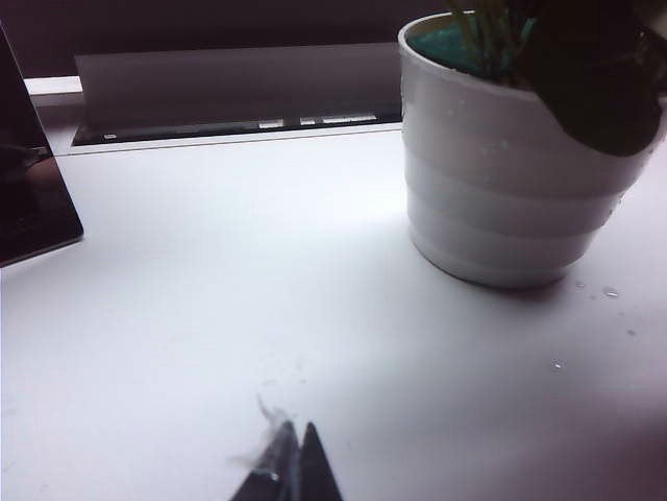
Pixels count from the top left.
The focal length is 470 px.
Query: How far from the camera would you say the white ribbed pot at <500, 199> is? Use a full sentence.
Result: In camera coordinates, the white ribbed pot at <500, 199> has a depth of 252 mm.
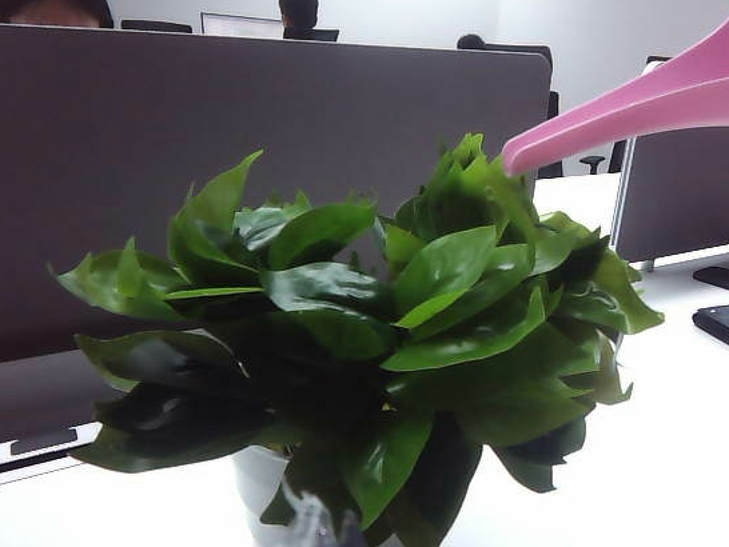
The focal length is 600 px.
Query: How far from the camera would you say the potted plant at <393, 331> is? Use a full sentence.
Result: In camera coordinates, the potted plant at <393, 331> has a depth of 249 mm.
